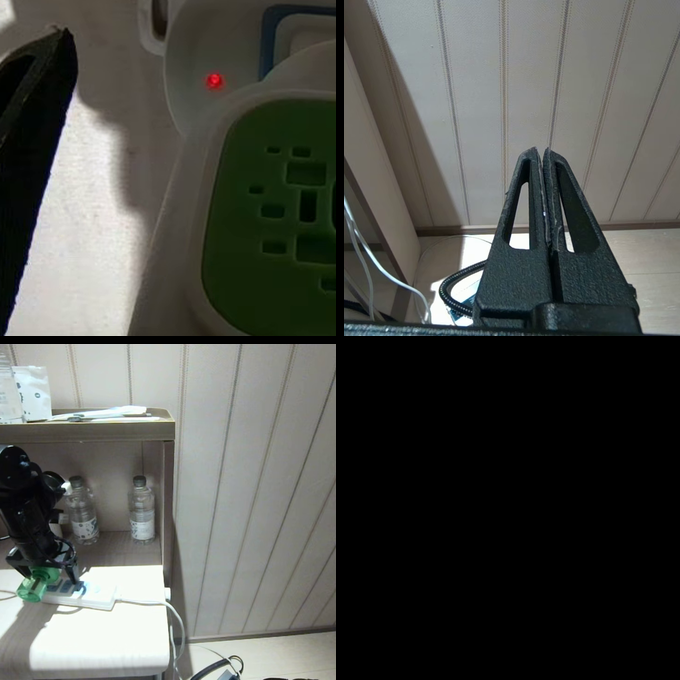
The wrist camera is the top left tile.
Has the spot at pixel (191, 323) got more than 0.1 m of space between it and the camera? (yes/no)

No.

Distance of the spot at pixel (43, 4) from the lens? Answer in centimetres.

17.6 cm.

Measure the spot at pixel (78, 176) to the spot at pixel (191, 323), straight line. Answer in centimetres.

That's roughly 13.8 cm.

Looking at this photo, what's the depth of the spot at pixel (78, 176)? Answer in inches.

Around 8.3 in.

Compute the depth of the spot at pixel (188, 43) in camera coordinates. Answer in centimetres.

Maybe 14.3 cm.

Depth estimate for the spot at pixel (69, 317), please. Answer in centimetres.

It's 25.6 cm away.

